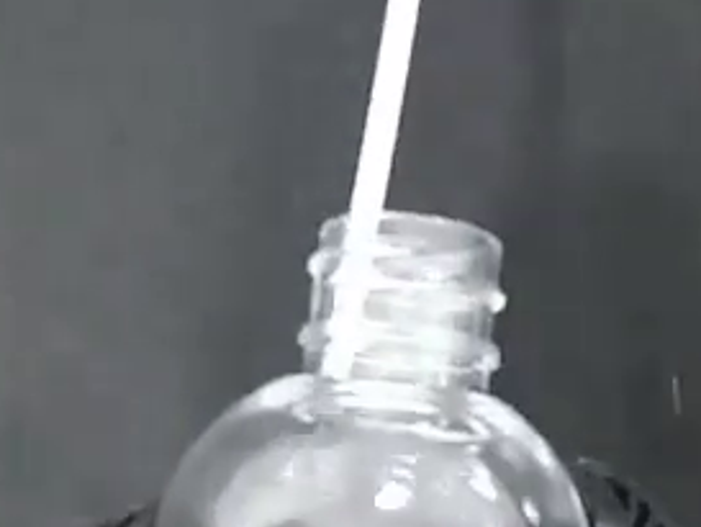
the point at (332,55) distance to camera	5 in.
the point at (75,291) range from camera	6 in.
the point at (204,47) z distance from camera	6 in.
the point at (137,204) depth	6 in.
